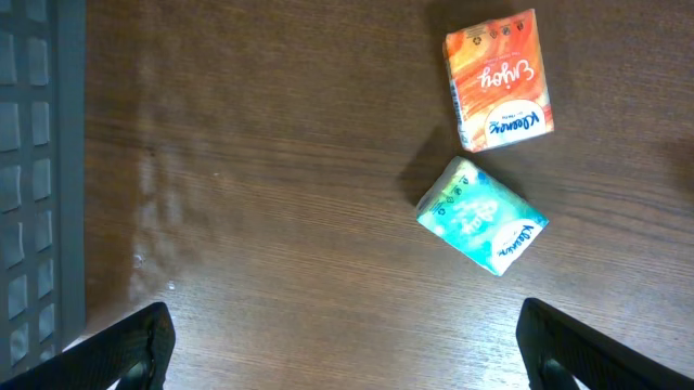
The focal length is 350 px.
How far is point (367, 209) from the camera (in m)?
0.270
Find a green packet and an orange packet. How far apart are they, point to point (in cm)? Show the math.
Green packet: pixel (471, 210), depth ≈ 23.5 cm
Orange packet: pixel (492, 53), depth ≈ 21.1 cm
Gap across the image ≈ 9.6 cm
Depth gap = 23.5 - 21.1 = 2.4 cm
Straight-line distance = sqrt(gap across the image^2 + depth gap^2) = sqrt(9.6^2 + 2.4^2) = 9.9 cm
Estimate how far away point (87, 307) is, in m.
0.310
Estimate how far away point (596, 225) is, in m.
0.260
